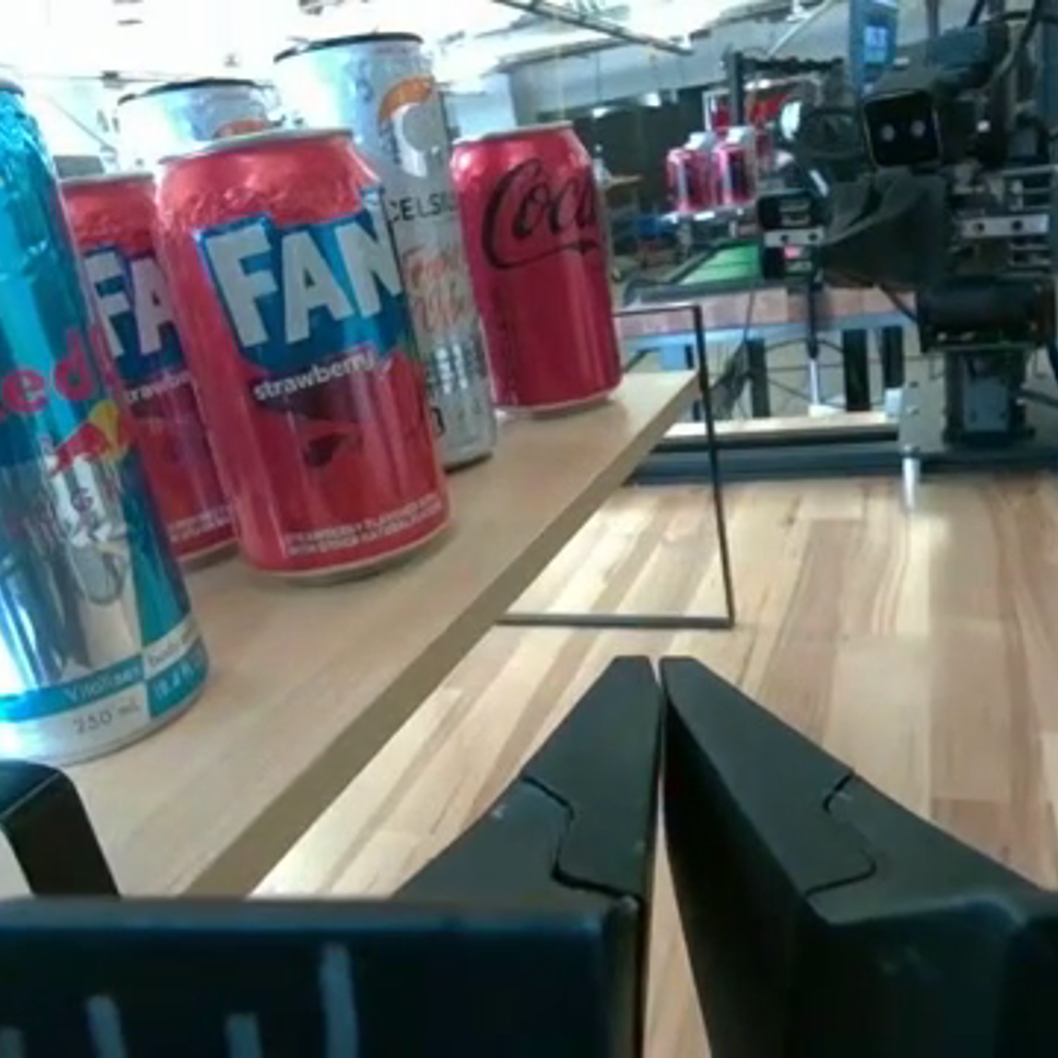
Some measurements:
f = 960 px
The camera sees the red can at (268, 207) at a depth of 23.6 centimetres.
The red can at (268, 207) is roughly 5.8 centimetres across.
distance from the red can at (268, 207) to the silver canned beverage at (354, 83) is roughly 11.3 centimetres
